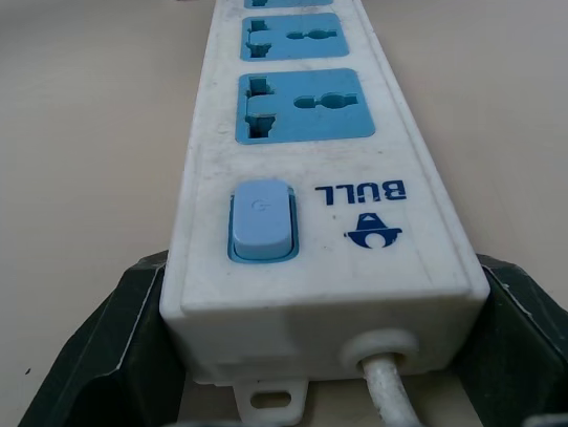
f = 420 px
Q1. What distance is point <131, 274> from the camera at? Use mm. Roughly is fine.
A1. Looks like 75 millimetres.

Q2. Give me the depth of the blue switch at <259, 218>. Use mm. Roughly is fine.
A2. Looks like 73 millimetres.

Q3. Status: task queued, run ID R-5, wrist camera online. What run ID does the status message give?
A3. R-5

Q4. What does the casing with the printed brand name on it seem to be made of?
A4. White plastic

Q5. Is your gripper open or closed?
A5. Open, with its jaws apart

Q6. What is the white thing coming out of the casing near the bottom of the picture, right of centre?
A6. A power cord

